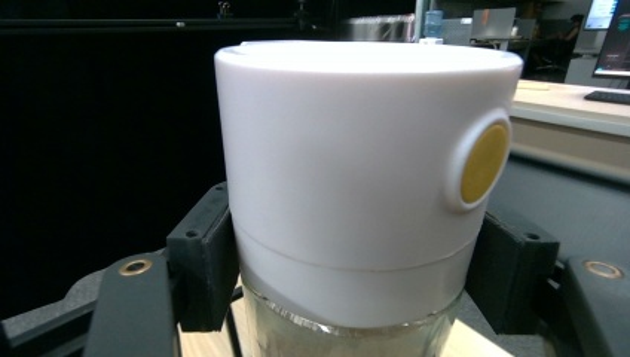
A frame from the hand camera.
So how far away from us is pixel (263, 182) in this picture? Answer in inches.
~2.5 inches
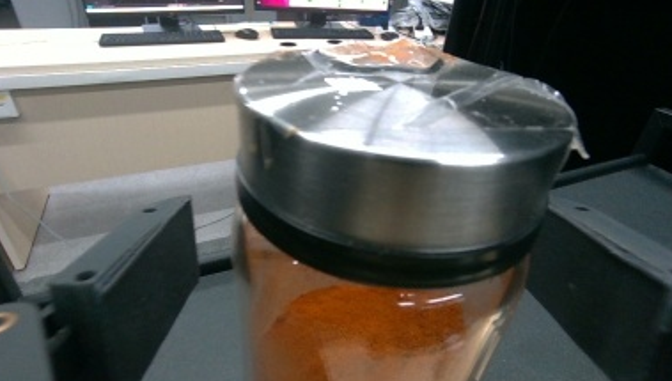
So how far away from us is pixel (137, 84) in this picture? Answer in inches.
~49.6 inches
